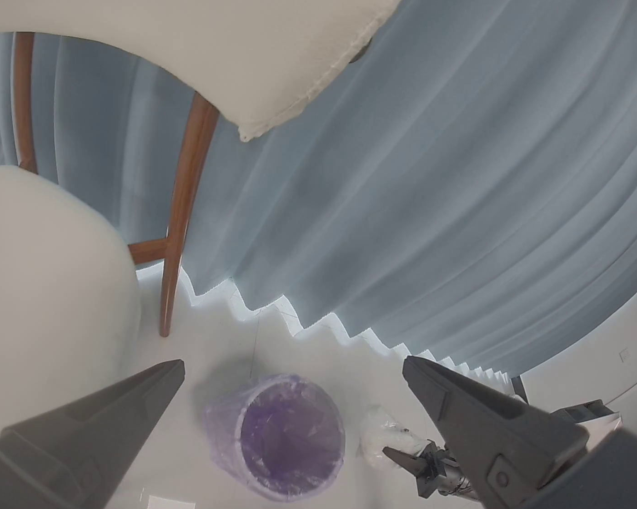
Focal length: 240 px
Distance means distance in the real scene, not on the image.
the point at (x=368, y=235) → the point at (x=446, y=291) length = 0.419 m
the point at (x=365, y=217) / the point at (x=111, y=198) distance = 0.644 m
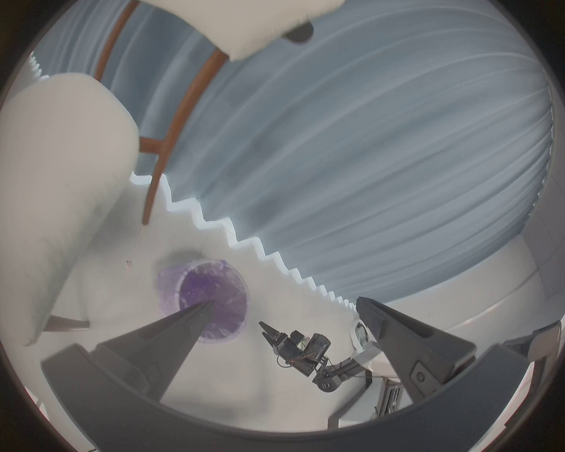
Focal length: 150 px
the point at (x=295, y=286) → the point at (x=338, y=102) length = 1.037 m
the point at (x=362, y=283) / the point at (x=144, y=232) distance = 1.487 m
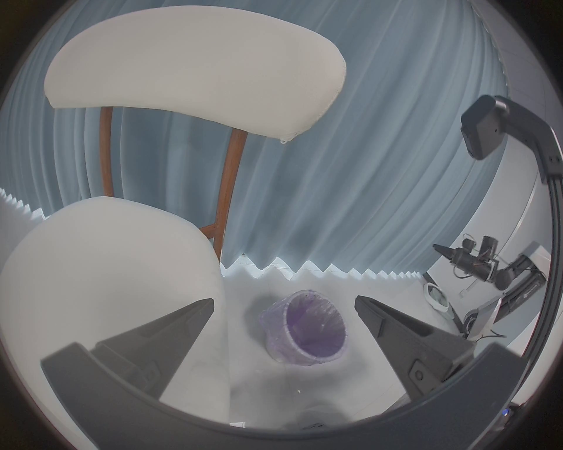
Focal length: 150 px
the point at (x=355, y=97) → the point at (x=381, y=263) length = 1.154 m
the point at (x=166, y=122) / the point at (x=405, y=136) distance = 0.887 m
